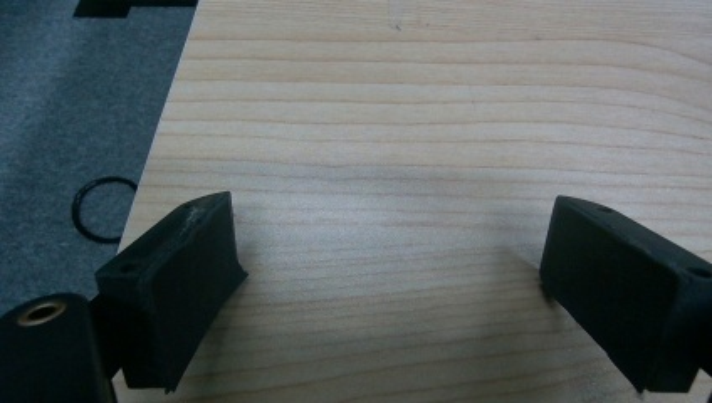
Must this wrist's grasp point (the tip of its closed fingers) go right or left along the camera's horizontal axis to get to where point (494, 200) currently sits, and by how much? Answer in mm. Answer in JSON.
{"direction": "right", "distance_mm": 31}

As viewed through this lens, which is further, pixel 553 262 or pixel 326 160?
pixel 326 160

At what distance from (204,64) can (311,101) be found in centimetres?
4.3

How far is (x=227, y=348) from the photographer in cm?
8.9

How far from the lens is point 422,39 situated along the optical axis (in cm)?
13.6

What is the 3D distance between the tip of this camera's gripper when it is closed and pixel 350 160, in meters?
0.02

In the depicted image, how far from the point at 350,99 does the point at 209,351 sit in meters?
0.09

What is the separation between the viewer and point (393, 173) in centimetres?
11.1

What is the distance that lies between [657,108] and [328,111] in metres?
0.11

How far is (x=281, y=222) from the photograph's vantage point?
0.341 ft

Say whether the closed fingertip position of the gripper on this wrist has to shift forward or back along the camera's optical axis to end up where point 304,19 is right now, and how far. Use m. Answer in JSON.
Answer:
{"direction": "forward", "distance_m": 0.028}

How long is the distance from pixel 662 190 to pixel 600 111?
0.03 m

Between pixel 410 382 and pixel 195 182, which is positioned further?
pixel 195 182

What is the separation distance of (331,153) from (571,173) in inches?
2.93

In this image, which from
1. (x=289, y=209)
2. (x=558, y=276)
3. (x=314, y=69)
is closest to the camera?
(x=558, y=276)

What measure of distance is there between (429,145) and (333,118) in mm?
32

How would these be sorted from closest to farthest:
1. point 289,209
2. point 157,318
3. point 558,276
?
point 157,318 < point 558,276 < point 289,209

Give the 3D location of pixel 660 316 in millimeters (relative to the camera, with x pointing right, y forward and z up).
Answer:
(49, 58, -19)

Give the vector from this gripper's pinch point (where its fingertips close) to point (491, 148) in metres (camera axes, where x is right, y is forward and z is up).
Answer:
(0.033, 0.003, 0.023)

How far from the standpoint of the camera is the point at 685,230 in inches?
4.08

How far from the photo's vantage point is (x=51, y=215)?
2.471 feet

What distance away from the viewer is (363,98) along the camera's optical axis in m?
0.12

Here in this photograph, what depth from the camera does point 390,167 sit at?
0.367 ft

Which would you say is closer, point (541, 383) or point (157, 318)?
point (157, 318)

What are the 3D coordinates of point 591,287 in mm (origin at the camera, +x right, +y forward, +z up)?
(48, 73, -18)

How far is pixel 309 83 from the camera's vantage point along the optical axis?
0.414ft

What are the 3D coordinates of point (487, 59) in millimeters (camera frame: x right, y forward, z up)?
(49, 132, 52)
